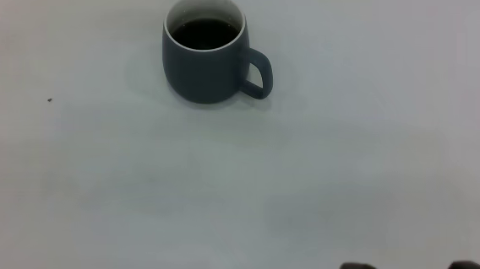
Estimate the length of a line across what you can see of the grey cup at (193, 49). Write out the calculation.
Real size ≈ 9.0 cm
Opposite edges: (162, 52), (249, 44)
Size in pixels = √((249 - 162)² + (52 - 44)²) = 87 px
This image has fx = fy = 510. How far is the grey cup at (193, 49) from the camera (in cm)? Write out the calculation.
Distance from the camera = focal length × real size / size in pixels = 510 × 9.0 / 87 = 52.8 cm
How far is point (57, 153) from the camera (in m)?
0.54
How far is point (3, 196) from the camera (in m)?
0.51
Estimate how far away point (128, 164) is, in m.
0.53
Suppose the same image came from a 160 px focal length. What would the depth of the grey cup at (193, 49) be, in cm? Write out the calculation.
Distance from the camera = focal length × real size / size in pixels = 160 × 9.0 / 87 = 16.6 cm
